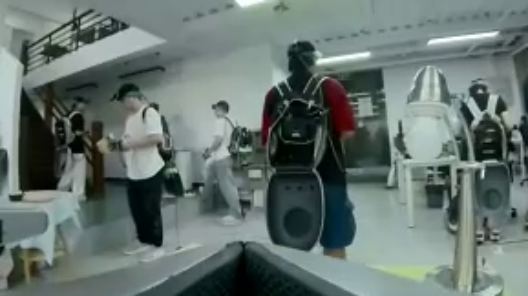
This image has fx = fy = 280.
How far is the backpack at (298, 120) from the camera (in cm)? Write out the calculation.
Real size ≈ 39.7 cm
Endpoints: (298, 94), (298, 167)
Size in pixels = 167 − 94 = 73 px
Depth = focal length × real size ÷ size in pixels = 280 × 39.7 ÷ 73 = 152.3 cm
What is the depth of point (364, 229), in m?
2.948
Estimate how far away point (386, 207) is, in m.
3.699
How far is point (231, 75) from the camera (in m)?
4.996
